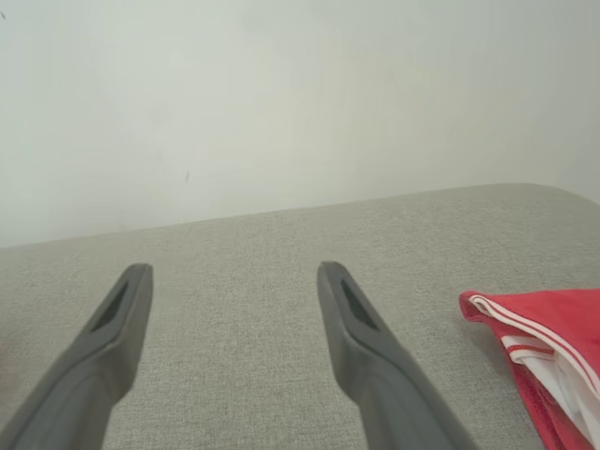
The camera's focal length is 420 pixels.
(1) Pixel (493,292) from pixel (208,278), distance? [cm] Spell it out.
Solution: twenty-one centimetres
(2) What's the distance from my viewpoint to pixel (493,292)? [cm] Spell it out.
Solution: thirty-one centimetres
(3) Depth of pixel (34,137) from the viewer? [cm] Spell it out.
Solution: fifty-two centimetres
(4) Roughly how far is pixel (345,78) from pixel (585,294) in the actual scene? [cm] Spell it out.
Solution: thirty-seven centimetres
